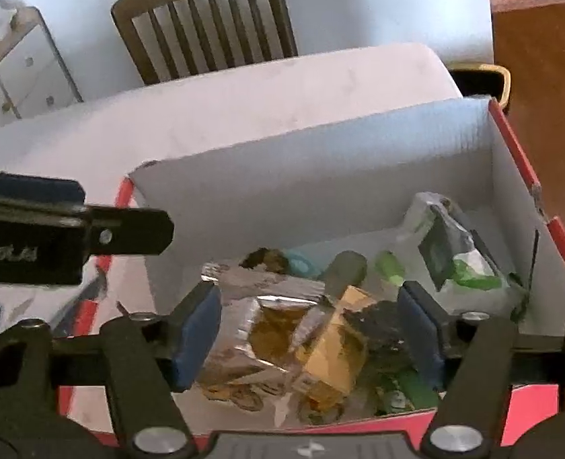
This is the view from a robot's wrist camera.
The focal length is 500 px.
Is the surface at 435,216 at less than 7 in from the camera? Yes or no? no
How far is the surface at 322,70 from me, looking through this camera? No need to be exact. 61 cm
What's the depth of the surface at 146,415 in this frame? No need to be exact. 6 cm
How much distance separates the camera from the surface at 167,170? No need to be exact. 36 cm
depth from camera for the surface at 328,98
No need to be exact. 56 cm
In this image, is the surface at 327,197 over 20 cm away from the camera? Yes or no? yes
